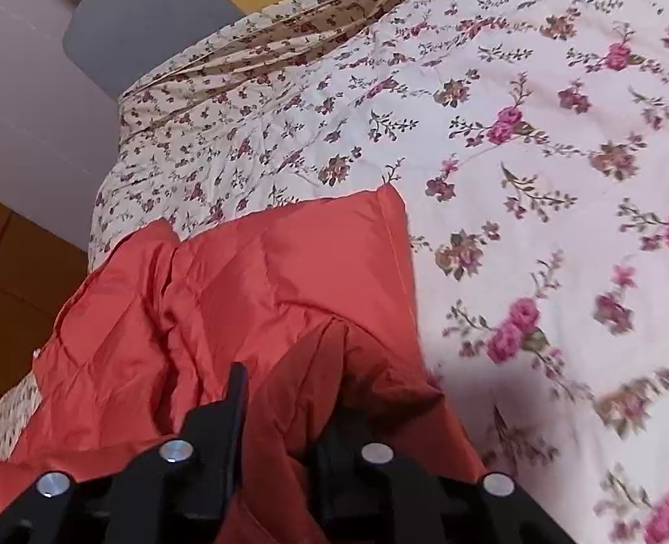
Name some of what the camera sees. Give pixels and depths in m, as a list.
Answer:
- bedspread (596, 136): 0.177 m

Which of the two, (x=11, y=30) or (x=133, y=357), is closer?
(x=133, y=357)

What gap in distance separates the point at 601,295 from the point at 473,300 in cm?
6.5

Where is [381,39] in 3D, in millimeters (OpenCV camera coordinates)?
(71, -297, 452)

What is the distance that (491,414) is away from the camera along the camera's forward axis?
0.16 metres

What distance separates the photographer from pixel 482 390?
165 millimetres

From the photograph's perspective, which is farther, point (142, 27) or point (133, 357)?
point (142, 27)

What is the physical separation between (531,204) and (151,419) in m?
0.23

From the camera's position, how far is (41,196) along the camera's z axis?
1.33m

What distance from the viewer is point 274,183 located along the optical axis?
326mm

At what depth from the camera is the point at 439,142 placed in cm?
24.1

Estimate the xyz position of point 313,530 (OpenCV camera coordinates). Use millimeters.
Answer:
(-2, 51, 68)

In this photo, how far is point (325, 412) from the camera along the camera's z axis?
0.09 metres

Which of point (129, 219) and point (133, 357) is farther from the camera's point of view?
point (129, 219)

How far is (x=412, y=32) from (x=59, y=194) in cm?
153.0

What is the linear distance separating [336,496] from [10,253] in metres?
1.78

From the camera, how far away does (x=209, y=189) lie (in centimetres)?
52.9

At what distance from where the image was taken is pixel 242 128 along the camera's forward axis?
1.773ft
